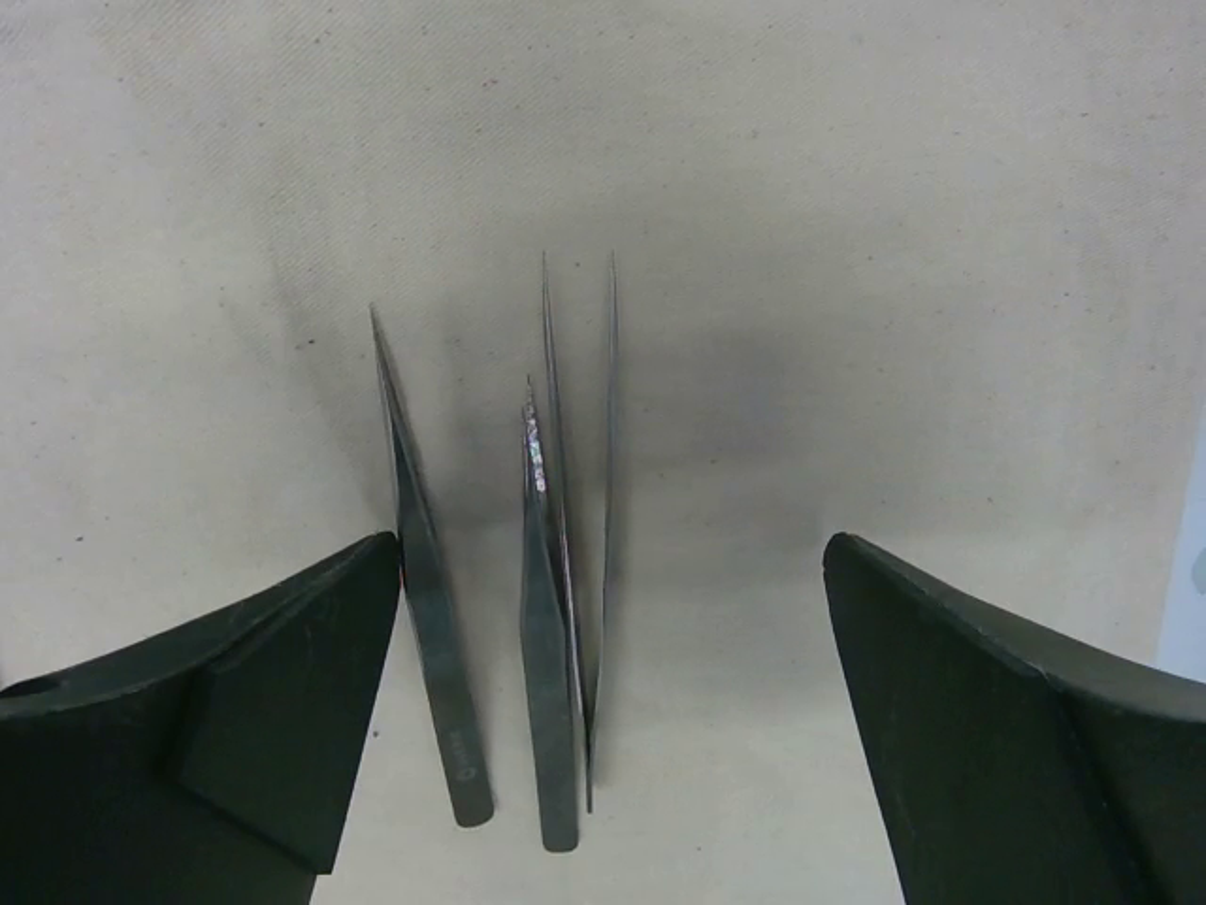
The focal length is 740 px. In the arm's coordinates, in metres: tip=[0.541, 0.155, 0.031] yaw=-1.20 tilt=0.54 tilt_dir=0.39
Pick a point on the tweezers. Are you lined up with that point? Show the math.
Tweezers: at (424, 579)
Going straight down, the gripper lands at: (612, 532)
Offset right in the image ≈ -0.042 m
Offset up in the image ≈ -0.011 m
Image right, in the arm's axes = (cos(yaw), sin(yaw)) = (cos(-1.20), sin(-1.20)) = (0.362, -0.932)
Image up, in the arm's axes = (-sin(yaw), cos(yaw)) = (0.932, 0.362)
Move = offset right × image right + offset up × image up = -0.042 × (0.362, -0.932) + (-0.011) × (0.932, 0.362) = (-0.025, 0.035) m
New position = tip + move = (0.541, 0.155) + (-0.025, 0.035) = (0.516, 0.190) m
Distance to move = √((-0.025)² + 0.035²) = 0.043 m
Lined up (within 0.02 m)? 0.043 ≥ 0.02, so no
